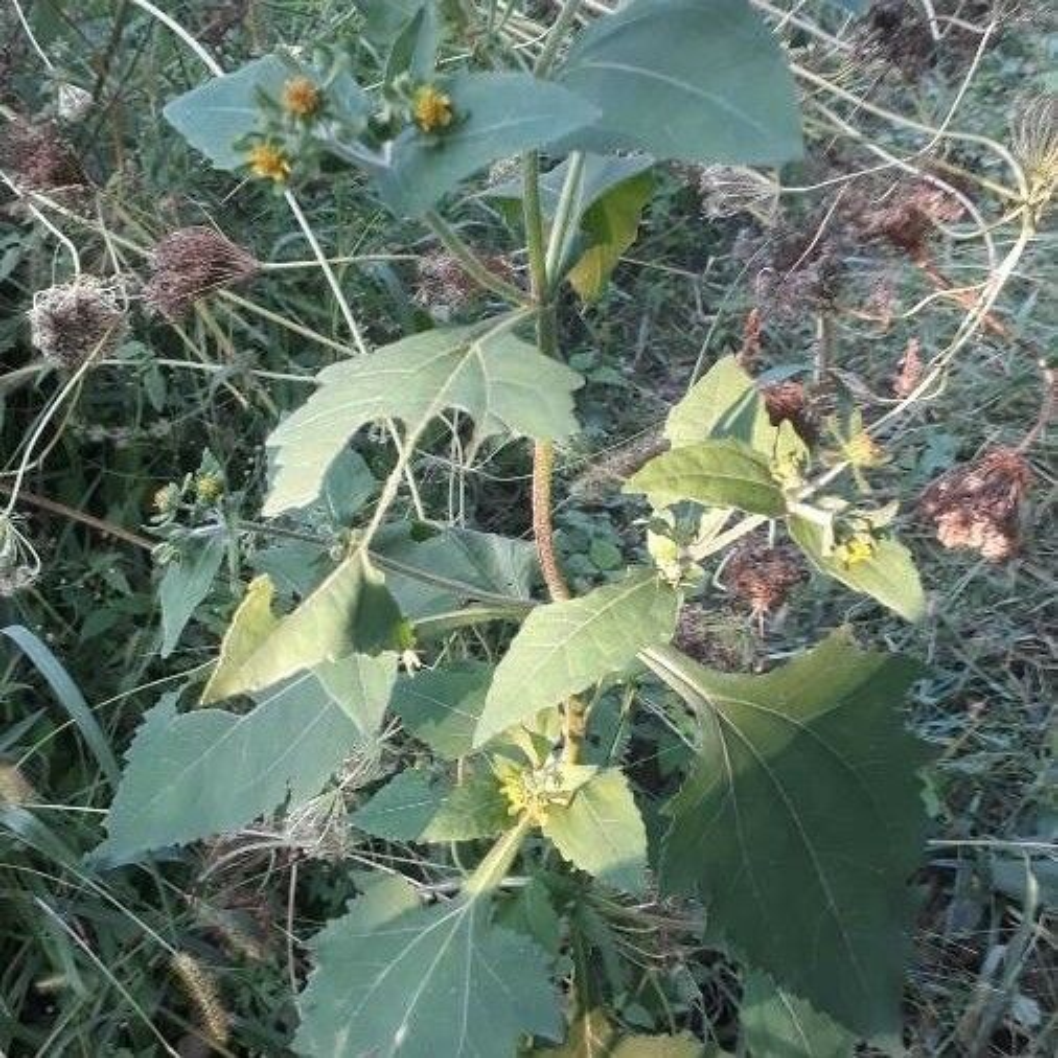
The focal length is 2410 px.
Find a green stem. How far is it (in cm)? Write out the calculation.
Pixel: (473, 262)
Opposite edges: (425, 218), (525, 304)
Size in pixels = sqrt((525 - 425)^2 + (304 - 218)^2) = 132 px
Actual size: about 4.6 cm
Distance = focal length * actual size / size in pixels = 2410 * 4.6 / 132 = 84.0 cm
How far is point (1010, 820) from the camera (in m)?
1.172
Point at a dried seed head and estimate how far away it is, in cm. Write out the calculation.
Pixel: (979, 504)
Opposite edges: (946, 546), (1021, 454)
Size in pixels = sqrt((1021 - 946)^2 + (546 - 454)^2) = 119 px
Actual size: about 5.0 cm
Distance = focal length * actual size / size in pixels = 2410 * 5.0 / 119 = 101.3 cm
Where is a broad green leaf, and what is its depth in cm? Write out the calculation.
Pixel: (803, 822)
Opposite edges: (778, 668), (841, 1023)
Size in pixels = sqrt((841 - 778)^2 + (1023 - 668)^2) = 361 px
Actual size: about 13.4 cm
Distance = focal length * actual size / size in pixels = 2410 * 13.4 / 361 = 89.5 cm
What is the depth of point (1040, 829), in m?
1.154
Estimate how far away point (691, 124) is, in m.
0.755
